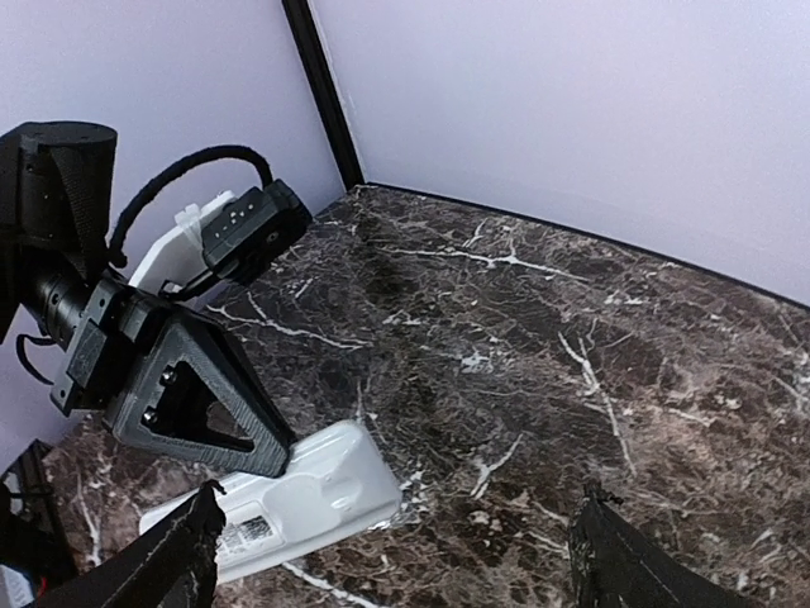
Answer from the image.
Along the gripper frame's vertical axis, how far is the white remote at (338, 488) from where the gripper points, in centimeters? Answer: down by 5.5 cm
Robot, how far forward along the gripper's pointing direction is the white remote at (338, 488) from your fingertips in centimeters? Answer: ~5.8 cm
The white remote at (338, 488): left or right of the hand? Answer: left
